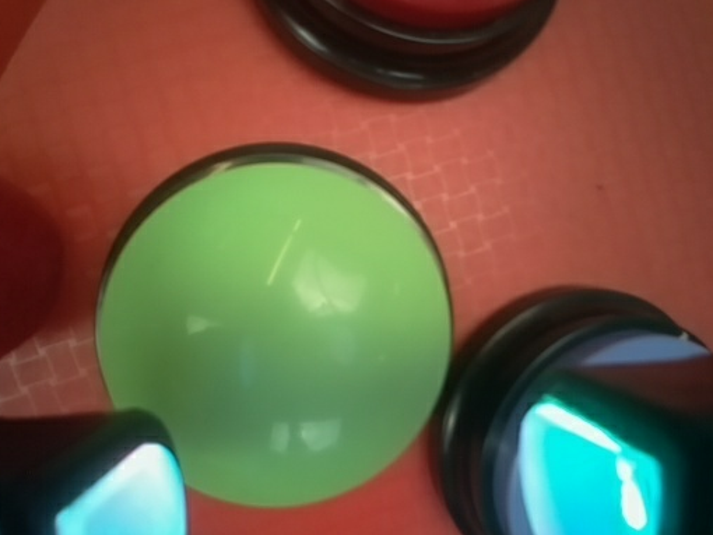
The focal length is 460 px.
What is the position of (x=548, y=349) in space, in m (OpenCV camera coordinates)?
(0.045, 0.019, 0.108)

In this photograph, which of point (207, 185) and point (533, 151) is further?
point (533, 151)

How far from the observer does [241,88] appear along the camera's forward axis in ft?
0.39

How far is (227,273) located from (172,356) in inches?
0.77

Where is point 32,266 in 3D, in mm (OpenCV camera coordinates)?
(-65, 0, 89)

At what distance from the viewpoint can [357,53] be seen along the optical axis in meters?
0.11

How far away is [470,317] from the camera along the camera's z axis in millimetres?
132

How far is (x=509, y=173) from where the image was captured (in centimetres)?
13.2

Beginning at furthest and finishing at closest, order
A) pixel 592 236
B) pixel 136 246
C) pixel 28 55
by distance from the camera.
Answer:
pixel 592 236 → pixel 28 55 → pixel 136 246

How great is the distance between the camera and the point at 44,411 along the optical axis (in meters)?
0.12

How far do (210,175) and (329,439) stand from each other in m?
0.06

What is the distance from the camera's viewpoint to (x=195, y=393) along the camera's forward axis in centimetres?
8.9

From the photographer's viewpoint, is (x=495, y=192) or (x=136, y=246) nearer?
(x=136, y=246)

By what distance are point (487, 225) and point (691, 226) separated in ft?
0.24

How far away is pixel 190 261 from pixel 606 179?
12.2 centimetres

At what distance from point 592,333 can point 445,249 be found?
4.4cm

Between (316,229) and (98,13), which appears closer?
(316,229)

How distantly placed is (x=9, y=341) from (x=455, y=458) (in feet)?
0.35

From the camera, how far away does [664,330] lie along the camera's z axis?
110 millimetres

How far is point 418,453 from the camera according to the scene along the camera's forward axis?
13.1 centimetres

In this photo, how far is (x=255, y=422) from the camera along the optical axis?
91 millimetres

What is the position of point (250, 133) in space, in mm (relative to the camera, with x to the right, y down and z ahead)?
(-28, -35, 120)

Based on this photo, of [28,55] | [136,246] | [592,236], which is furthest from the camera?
[592,236]
